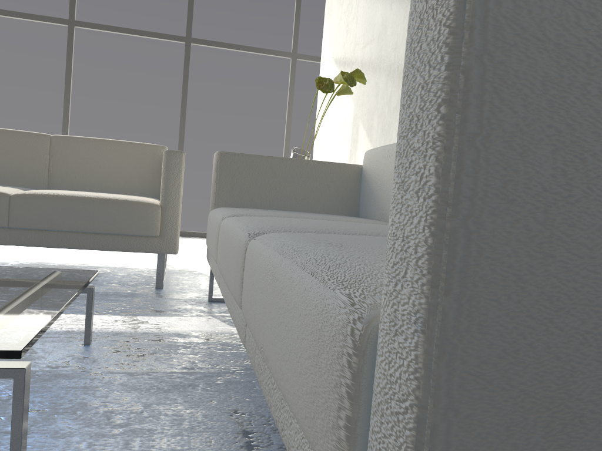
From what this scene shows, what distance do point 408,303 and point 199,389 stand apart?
0.94 m

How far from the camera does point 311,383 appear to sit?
0.43 metres

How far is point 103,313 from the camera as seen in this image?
173 cm

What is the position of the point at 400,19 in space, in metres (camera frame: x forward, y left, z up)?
(2.45, -0.47, 0.97)

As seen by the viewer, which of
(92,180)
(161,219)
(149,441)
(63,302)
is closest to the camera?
(149,441)

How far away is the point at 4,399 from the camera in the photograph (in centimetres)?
101

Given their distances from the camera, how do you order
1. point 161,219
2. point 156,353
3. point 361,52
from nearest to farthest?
point 156,353, point 161,219, point 361,52

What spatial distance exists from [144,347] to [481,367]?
4.11 feet

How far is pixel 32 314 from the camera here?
3.01ft

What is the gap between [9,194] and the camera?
2051mm

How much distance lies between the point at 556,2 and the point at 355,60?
2904 mm

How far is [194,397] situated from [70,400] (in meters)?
0.24

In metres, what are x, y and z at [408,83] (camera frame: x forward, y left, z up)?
(0.32, -0.07, 0.09)

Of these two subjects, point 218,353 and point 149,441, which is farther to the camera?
point 218,353

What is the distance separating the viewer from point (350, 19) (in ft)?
10.5

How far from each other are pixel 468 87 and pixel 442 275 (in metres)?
0.10

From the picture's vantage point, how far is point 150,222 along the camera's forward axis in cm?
216

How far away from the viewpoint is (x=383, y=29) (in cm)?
266

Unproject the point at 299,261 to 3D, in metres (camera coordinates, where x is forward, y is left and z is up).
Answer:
(0.55, 0.00, -0.04)

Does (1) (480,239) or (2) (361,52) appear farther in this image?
(2) (361,52)

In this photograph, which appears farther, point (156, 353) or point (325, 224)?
point (156, 353)

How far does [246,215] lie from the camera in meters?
1.51

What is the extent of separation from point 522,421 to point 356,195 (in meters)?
1.87
